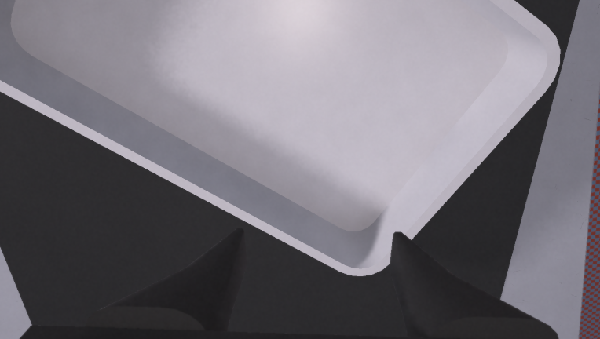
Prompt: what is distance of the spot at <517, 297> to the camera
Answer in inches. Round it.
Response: That's 14 inches.

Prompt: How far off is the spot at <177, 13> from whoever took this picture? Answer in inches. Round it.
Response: Estimated at 10 inches.

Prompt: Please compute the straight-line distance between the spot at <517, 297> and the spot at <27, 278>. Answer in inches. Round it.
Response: About 18 inches.

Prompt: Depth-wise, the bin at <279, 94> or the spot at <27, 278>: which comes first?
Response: The bin at <279, 94> sits closer.

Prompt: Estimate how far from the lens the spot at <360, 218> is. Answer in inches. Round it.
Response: 13 inches.

